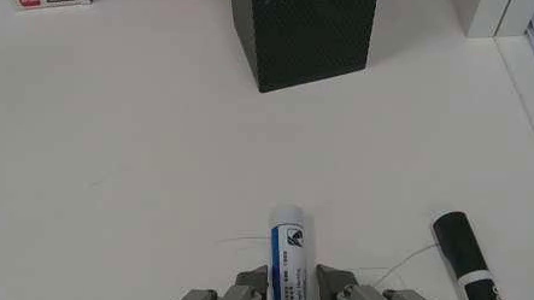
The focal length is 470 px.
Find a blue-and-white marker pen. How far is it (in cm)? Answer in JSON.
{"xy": [288, 274], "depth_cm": 21.6}
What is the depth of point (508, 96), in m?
0.288
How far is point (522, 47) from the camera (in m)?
0.311
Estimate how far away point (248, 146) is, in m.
0.275
